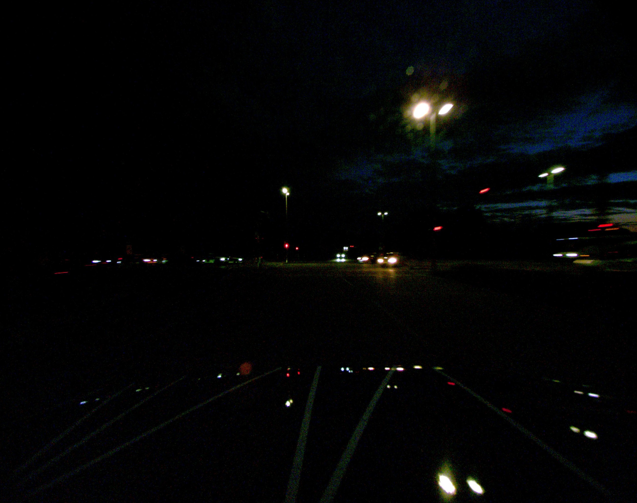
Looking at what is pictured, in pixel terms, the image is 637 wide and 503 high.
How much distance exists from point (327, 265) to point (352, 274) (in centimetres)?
1123

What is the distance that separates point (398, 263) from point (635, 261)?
47.1ft

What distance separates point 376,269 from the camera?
20.3m

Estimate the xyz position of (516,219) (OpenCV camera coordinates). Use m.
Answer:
(29.24, -5.11, 33.27)

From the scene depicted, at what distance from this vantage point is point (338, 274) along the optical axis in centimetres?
1627

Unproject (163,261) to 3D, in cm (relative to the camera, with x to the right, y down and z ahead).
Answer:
(-2092, 101, 2985)

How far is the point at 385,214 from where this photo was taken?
5057cm

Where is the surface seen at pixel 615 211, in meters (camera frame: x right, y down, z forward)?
(21.33, -3.08, 16.11)

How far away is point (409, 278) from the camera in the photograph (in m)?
12.9

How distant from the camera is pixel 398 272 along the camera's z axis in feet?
54.5

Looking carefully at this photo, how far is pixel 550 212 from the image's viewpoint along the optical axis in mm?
28128

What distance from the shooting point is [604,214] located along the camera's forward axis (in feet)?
54.1

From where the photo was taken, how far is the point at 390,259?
22.5 metres

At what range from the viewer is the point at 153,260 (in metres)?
27.0

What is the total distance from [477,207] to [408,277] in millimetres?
51298
